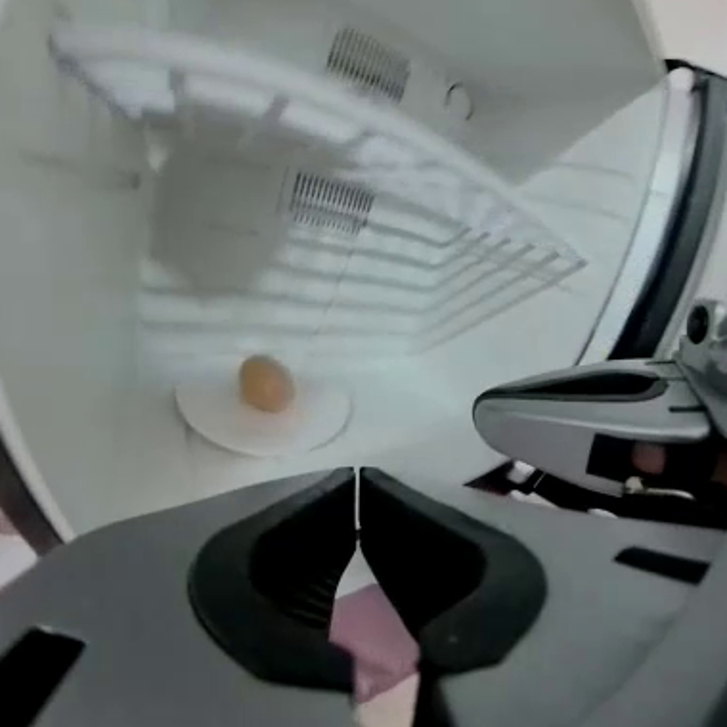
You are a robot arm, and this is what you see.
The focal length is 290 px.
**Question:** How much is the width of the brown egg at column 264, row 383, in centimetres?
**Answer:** 4.5 centimetres

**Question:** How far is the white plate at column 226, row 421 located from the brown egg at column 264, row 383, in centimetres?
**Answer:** 4.4 centimetres

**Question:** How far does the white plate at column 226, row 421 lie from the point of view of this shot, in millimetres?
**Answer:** 215 millimetres

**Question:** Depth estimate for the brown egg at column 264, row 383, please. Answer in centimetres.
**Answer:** 22.8 centimetres

